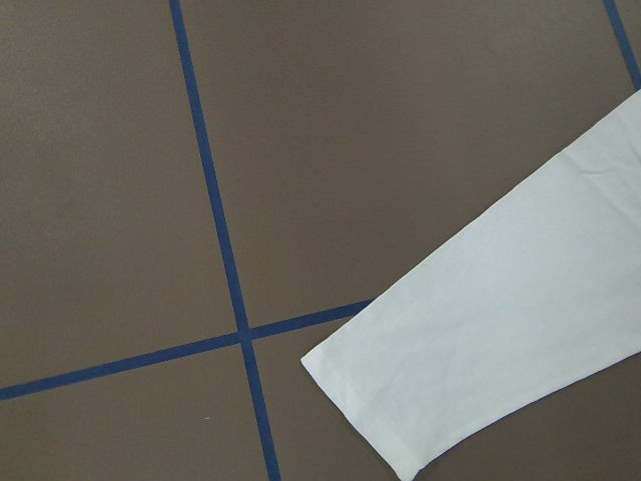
i need the depth for pixel (162, 350) Answer: Estimated at 15.9 inches.
depth from camera for pixel (615, 317) Answer: About 15.6 inches from the camera.
depth of pixel (543, 231) Answer: It's roughly 16.1 inches from the lens.
